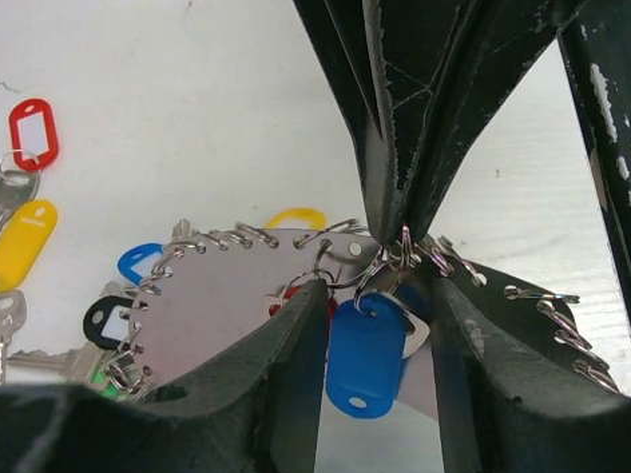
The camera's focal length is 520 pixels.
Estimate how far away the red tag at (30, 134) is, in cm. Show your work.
True size ≈ 2.4 cm
Edge pixels: (11, 138), (55, 131)
Size in the image = √((55 − 11)² + (138 − 131)²) = 45 px
Distance from the camera = focal length × true size ÷ size in the image = 520 × 2.4 ÷ 45 = 27.7 cm
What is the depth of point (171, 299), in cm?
17.6
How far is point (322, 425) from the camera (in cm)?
20.8
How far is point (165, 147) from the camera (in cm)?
26.6
